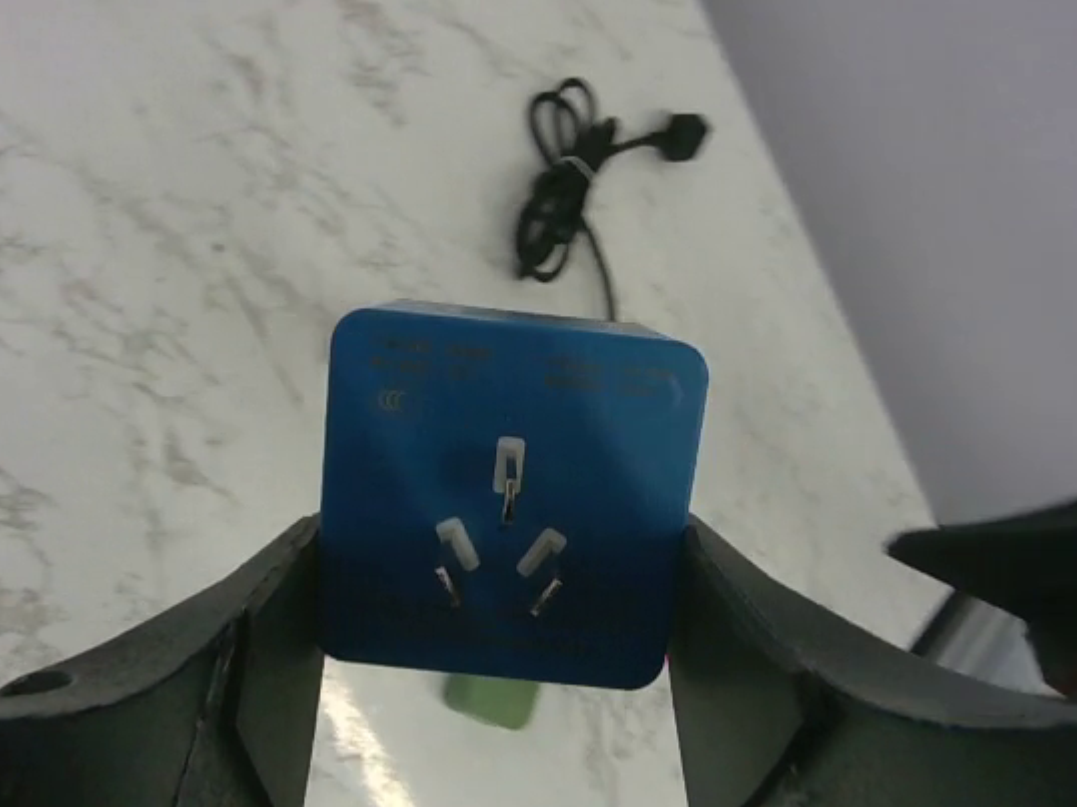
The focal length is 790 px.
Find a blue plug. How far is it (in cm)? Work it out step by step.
Pixel: (511, 453)
Edge pixels: (324, 476), (686, 513)
Size in pixels = √((686 - 324)² + (513 - 476)²) = 364 px
True size ≈ 5.9 cm
Depth = focal length × true size / size in pixels = 790 × 5.9 / 364 = 12.8 cm
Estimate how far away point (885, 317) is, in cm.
78.5
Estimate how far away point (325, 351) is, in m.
0.453
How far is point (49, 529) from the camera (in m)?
0.362
